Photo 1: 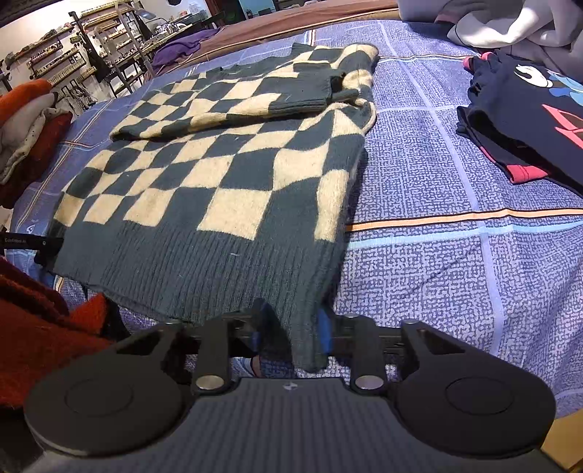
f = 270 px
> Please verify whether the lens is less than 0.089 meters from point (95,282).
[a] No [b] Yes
[a] No
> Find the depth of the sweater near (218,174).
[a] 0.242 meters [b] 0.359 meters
[a] 0.242 meters
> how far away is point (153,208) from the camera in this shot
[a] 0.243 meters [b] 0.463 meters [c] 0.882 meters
[a] 0.243 meters
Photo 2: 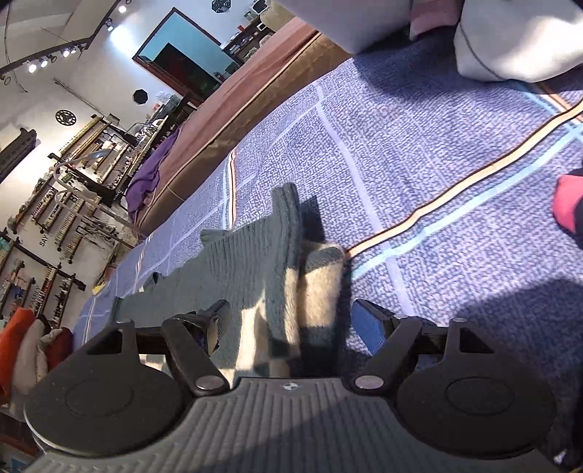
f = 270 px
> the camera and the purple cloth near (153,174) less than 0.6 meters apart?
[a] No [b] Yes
[a] No
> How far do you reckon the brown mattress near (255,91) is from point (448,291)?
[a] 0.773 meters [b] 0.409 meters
[a] 0.773 meters
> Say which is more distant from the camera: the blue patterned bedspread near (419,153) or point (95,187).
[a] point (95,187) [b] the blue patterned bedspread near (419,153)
[a] point (95,187)
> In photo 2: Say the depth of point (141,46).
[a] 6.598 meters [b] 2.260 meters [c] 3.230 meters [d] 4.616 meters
[c] 3.230 meters
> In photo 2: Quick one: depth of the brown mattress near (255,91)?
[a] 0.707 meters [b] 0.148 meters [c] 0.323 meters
[a] 0.707 meters
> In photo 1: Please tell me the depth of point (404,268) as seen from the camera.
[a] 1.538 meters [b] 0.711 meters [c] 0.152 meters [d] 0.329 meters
[c] 0.152 meters
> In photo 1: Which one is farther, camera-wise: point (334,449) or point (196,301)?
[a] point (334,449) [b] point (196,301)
[b] point (196,301)
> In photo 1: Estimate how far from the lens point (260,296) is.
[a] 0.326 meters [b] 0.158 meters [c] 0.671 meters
[b] 0.158 meters
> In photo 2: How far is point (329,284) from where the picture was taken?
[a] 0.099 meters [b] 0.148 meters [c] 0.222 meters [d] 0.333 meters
[b] 0.148 meters
